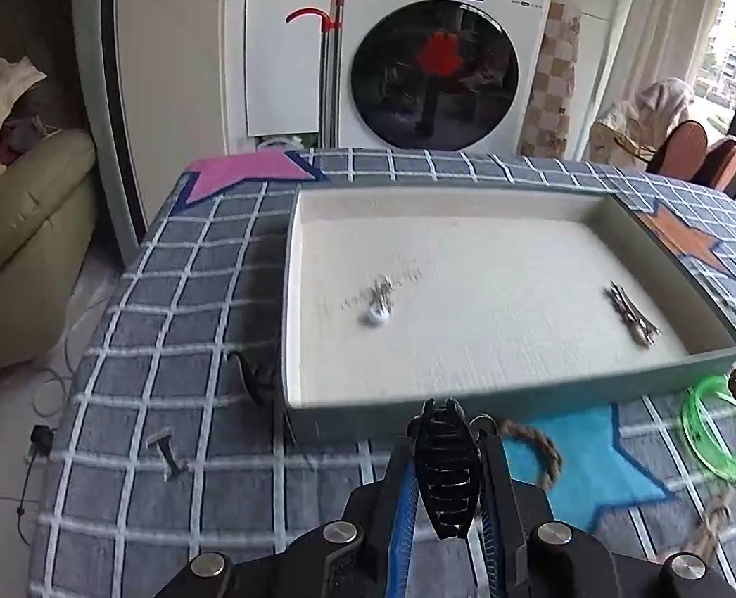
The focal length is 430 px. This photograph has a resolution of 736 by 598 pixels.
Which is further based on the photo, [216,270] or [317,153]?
[317,153]

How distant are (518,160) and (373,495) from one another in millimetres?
485

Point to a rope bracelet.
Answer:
(540, 444)

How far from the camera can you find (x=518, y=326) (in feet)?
0.86

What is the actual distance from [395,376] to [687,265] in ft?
1.03

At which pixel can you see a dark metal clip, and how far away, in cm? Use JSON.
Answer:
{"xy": [632, 314], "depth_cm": 27.1}

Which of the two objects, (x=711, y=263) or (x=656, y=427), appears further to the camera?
(x=711, y=263)

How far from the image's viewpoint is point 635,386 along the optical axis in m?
0.21

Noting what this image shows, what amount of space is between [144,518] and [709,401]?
34.1cm

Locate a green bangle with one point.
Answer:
[722,426]

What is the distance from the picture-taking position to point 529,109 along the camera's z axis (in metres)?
1.27

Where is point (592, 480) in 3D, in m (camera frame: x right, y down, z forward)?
(0.110, 0.091, 0.183)

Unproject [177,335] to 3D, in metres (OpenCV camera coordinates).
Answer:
(-0.125, 0.021, 0.263)

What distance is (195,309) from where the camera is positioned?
0.28 m

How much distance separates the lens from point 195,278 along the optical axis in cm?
30.7

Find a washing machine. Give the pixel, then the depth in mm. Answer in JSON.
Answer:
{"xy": [438, 60], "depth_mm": 1102}

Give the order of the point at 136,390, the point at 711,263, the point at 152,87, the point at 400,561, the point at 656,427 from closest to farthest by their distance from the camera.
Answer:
the point at 400,561 < the point at 656,427 < the point at 136,390 < the point at 711,263 < the point at 152,87

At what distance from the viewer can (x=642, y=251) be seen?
320mm

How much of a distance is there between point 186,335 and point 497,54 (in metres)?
1.21

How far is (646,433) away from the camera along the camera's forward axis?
201 millimetres

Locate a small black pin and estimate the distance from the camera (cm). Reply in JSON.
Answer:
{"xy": [166, 454], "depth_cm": 20.0}

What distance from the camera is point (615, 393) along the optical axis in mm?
207

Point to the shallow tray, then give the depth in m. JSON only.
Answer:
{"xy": [514, 402], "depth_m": 0.196}
